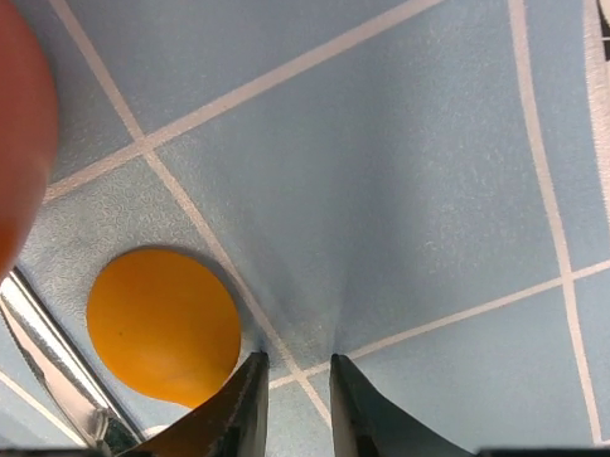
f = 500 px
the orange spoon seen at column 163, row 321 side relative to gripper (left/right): left
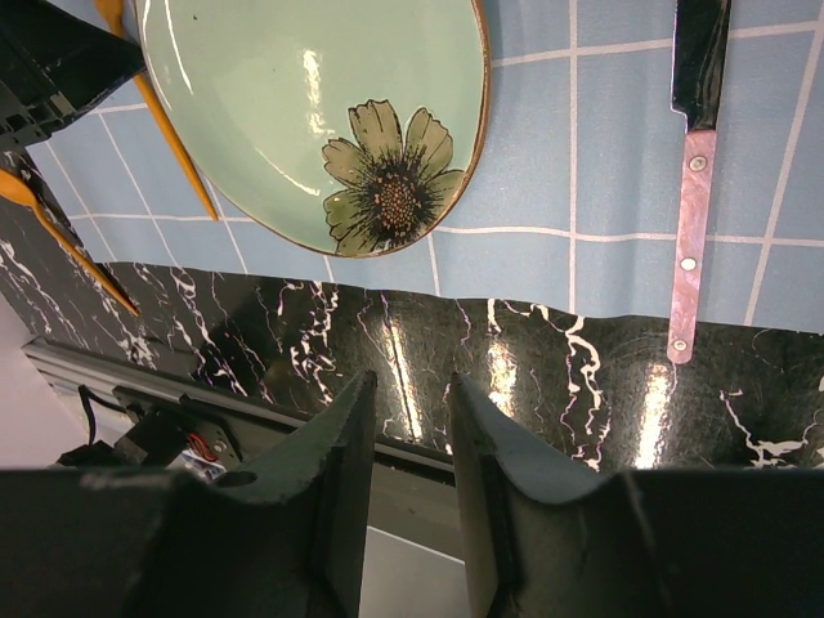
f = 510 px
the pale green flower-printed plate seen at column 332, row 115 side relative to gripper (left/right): left
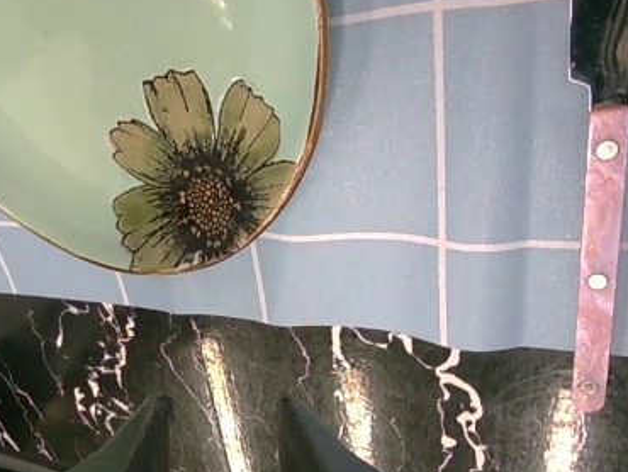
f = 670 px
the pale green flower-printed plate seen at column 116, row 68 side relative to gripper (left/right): left
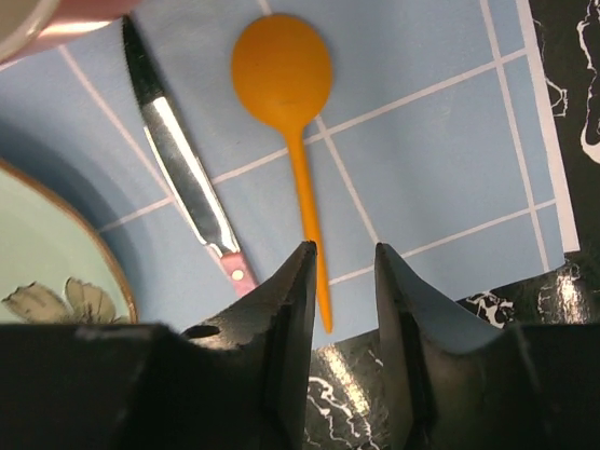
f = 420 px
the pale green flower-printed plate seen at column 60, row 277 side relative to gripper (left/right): left
